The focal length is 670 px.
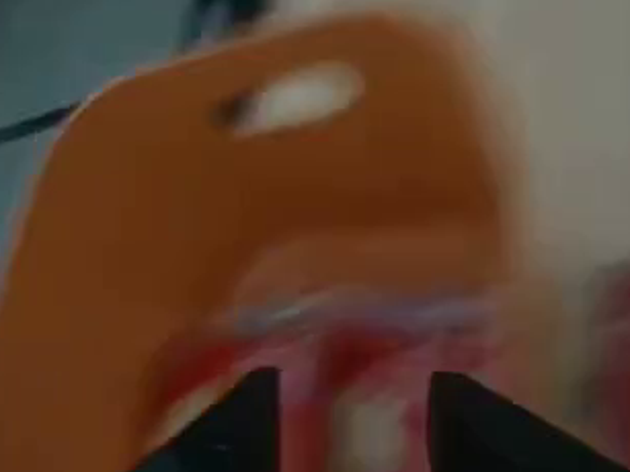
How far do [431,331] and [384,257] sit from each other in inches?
2.79

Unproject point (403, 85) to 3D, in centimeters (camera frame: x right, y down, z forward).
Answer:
(2.6, -4.5, 20.3)

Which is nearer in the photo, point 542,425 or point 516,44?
point 542,425

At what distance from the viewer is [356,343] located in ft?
0.683

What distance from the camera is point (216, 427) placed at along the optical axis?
7.9cm

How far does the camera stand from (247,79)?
0.221 metres

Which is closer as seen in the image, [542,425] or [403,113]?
[542,425]

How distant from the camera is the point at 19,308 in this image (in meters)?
0.257

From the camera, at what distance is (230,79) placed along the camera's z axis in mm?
225

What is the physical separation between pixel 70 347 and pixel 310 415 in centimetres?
12.1

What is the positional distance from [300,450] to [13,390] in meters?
0.125

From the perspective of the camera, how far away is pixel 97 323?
0.915 ft

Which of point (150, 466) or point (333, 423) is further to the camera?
point (333, 423)

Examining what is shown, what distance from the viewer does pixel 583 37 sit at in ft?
0.921

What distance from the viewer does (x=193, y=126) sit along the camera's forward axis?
0.830ft

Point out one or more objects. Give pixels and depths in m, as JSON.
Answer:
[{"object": "bin", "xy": [259, 218], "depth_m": 0.291}]

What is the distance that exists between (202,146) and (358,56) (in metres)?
0.085

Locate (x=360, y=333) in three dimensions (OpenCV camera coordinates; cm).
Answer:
(1.4, 3.1, 21.0)
